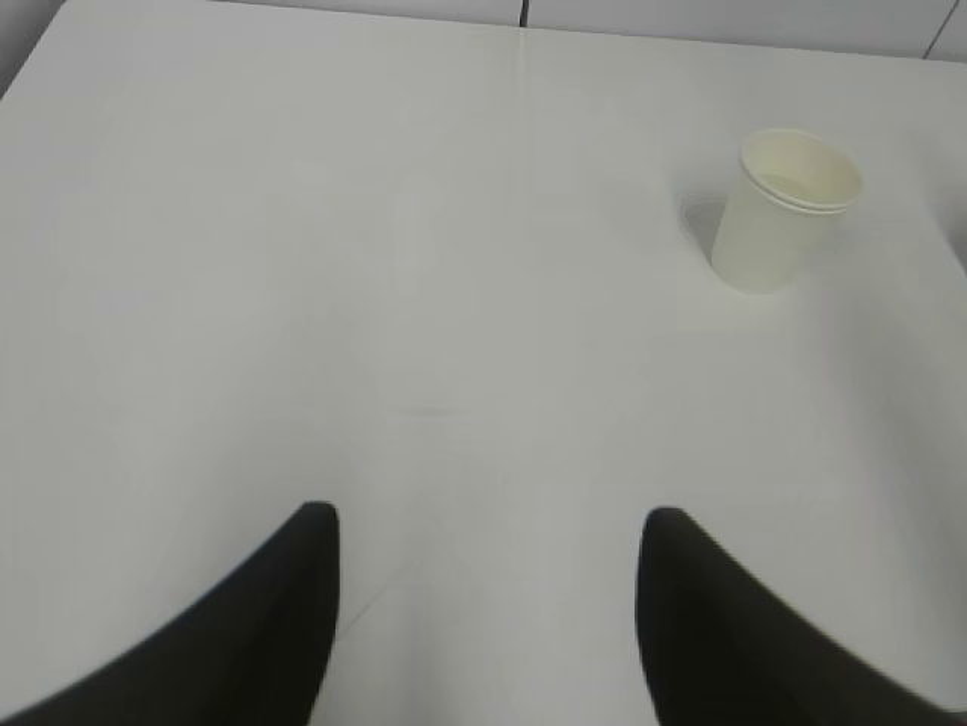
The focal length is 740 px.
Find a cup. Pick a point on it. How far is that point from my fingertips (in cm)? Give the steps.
Where the fingertips would meet: pixel (499, 532), depth ≈ 12.0 cm
Cup: pixel (797, 182), depth ≈ 48.6 cm
Forward = object depth - fingertip depth = 48.6 - 12.0 = 36.6 cm
Right of the fingertips ≈ 20.0 cm
Down from the fingertips ≈ -13.2 cm
Total distance = √(forward² + right² + down²) = √(36.6² + 20.0² + (-13.2)²) = 43.7 cm
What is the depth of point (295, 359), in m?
0.415
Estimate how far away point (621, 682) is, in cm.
32.7
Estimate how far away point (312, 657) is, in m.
0.103
